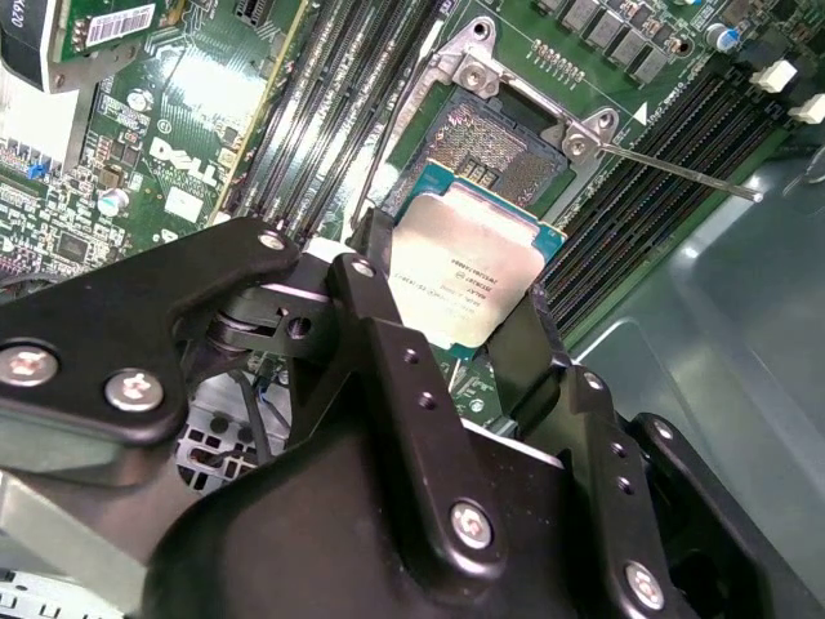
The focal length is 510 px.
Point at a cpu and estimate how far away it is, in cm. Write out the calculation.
Pixel: (467, 265)
Endpoints: (394, 228), (520, 300)
Apparent span = √((520 − 394)² + (300 − 228)²) = 145 px
Actual span ≈ 4.5 cm
Distance = focal length × actual span / apparent span = 510 × 4.5 / 145 = 15.8 cm
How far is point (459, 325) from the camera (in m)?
0.162
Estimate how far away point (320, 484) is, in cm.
6.4
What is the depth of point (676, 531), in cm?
9.8
